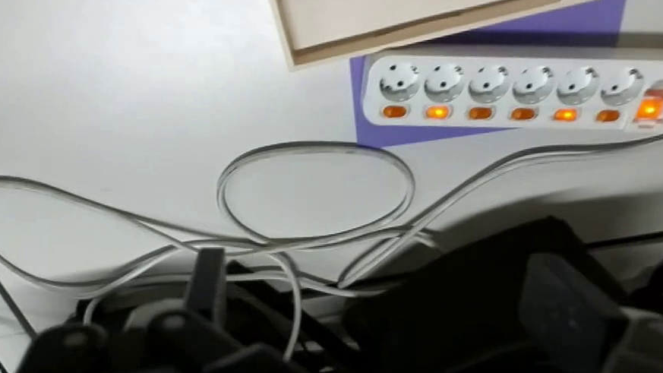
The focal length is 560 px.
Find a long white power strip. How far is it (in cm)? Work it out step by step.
Location: (437, 86)
Endpoints: (533, 128), (535, 47)
Size in the image = √((535 - 533)² + (128 - 47)²) = 81 px
Real size ≈ 7.9 cm
Depth = focal length × real size / size in the image = 560 × 7.9 / 81 = 54.6 cm
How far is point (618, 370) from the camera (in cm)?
9.4
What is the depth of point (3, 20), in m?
0.526
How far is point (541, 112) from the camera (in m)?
0.546
